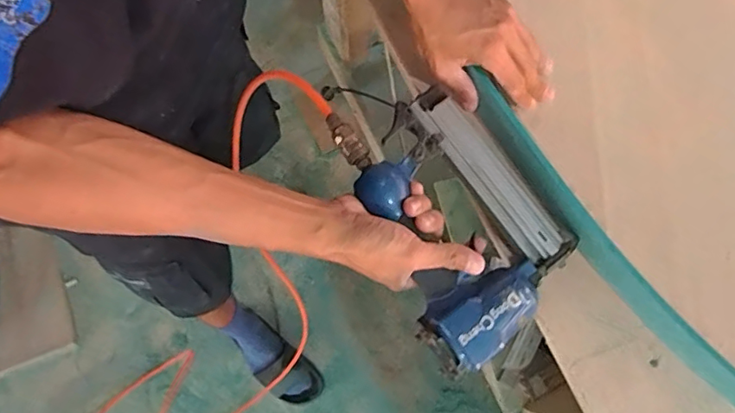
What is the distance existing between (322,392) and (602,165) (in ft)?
2.95

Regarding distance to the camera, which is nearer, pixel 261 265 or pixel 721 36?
pixel 721 36

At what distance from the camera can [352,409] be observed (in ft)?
3.94

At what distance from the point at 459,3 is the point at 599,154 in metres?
0.21

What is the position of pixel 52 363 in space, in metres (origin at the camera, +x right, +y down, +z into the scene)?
(-0.732, 0.364, 1.231)

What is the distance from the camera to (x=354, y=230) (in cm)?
43.8

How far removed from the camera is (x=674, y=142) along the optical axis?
532 millimetres

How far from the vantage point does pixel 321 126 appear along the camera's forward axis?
1.41m

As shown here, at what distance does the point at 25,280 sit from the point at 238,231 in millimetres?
1114

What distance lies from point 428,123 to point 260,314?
87.5cm

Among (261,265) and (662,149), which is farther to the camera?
(261,265)

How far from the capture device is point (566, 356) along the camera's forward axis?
0.48 m

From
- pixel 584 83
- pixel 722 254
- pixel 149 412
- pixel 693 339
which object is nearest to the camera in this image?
pixel 693 339

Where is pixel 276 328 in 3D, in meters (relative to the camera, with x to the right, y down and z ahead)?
(-0.214, 0.286, 1.241)

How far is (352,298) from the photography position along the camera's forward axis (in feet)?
4.15

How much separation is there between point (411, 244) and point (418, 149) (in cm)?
10.0

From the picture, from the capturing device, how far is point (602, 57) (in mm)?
553

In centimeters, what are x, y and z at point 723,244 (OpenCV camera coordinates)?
(33.1, 3.6, 49.3)

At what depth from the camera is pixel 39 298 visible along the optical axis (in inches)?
49.61

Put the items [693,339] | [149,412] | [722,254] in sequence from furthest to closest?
[149,412], [722,254], [693,339]

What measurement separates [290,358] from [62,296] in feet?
1.89

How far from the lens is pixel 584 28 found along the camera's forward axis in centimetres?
56.1

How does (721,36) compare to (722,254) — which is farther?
(721,36)
